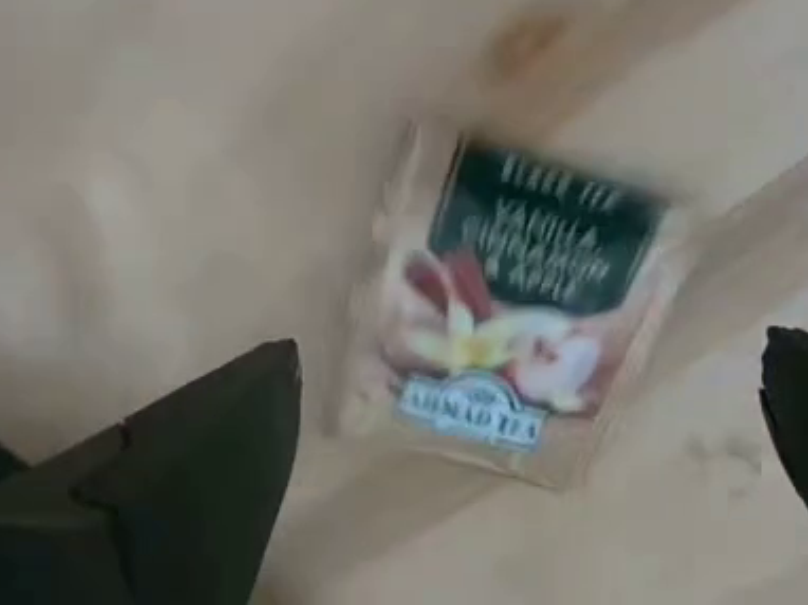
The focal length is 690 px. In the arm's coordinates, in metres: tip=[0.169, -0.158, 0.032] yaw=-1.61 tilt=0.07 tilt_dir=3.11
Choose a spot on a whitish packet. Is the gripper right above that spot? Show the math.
Whitish packet: at (515, 295)
Going straight down, the gripper lands at: (509, 236)
Offset right in the image ≈ 0.002 m
Offset up in the image ≈ -0.015 m
Image right, in the arm's axes = (cos(yaw), sin(yaw)) = (cos(-1.61), sin(-1.61)) = (-0.039, -0.999)
Image up, in the arm's axes = (-sin(yaw), cos(yaw)) = (0.999, -0.039)
Move = offset right * image right + offset up * image up = 0.002 * (-0.039, -0.999) + (-0.015) * (0.999, -0.039) = (-0.015, -0.001) m
Goal = tip + move = (0.169, -0.158) + (-0.015, -0.001) = (0.154, -0.159) m
Length of the move = sqrt((-0.015)^2 + (-0.001)^2) = 0.015 m
Lined up (within 0.02 m)? 0.015 < 0.02, so yes
